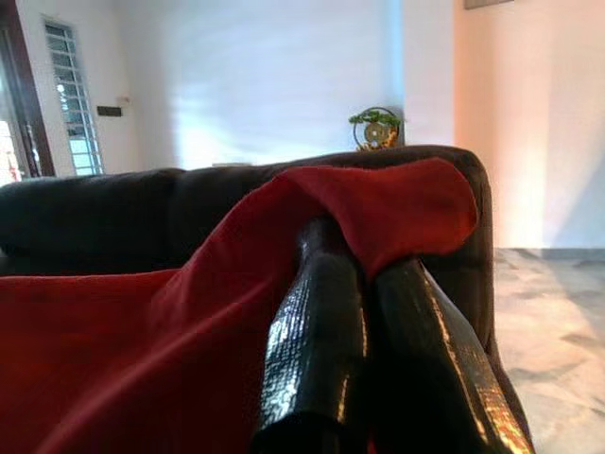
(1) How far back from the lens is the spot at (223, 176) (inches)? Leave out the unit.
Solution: 33.2
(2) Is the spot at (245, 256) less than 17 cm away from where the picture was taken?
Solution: yep
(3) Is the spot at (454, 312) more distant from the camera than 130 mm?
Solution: nope
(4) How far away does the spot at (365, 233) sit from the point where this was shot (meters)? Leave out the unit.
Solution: 0.070
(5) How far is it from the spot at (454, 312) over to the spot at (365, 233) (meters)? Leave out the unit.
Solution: 0.020
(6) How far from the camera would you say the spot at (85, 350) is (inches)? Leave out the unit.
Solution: 4.5
